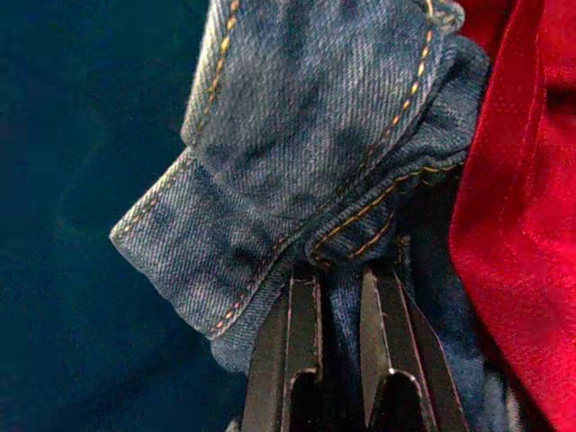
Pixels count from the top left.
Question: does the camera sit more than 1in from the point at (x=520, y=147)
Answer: yep

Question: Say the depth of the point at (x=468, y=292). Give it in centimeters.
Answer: around 9.2cm

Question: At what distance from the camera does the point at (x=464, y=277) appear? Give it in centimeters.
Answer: around 9.1cm

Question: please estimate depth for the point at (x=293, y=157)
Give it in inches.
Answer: around 3.0in

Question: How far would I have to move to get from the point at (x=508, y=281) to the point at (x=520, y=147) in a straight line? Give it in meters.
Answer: around 0.033m

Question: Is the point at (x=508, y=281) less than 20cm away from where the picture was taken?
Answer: yep

